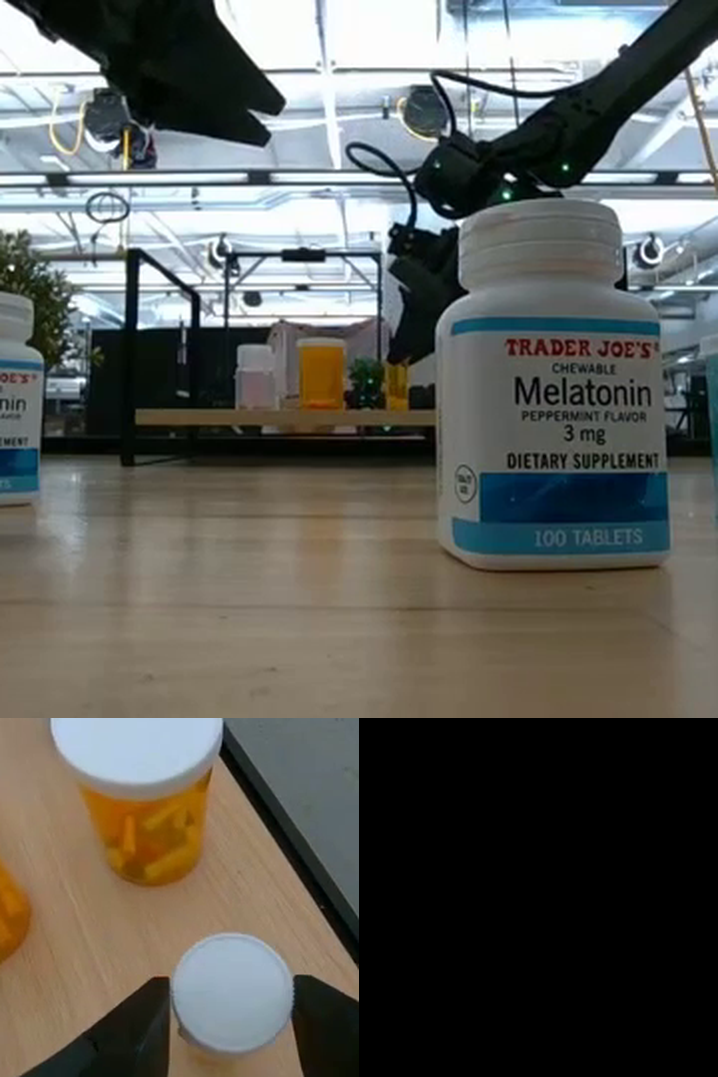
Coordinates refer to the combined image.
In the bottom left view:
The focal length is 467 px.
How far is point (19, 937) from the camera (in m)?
0.164
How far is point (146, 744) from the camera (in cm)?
11.6
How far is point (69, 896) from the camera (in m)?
0.173
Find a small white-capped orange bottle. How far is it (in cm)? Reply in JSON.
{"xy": [230, 993], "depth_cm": 9.5}
